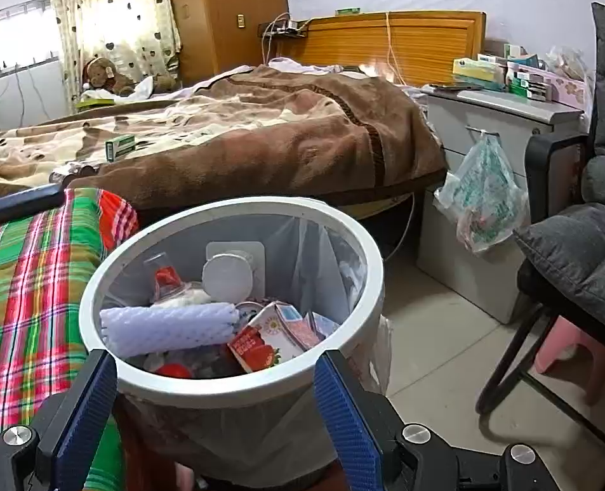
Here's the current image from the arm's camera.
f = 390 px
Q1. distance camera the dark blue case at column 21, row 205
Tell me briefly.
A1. Approximately 46.4 centimetres.

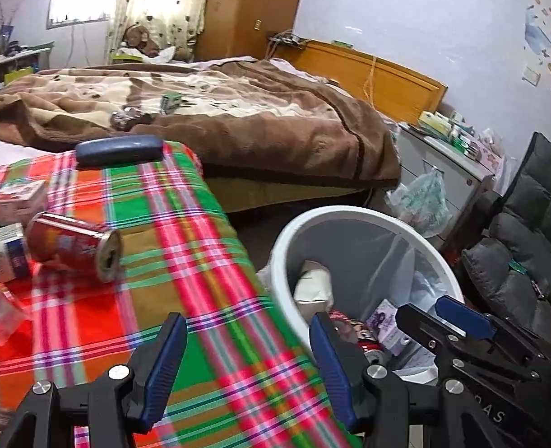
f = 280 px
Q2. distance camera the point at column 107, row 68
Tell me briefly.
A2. Approximately 127.8 centimetres.

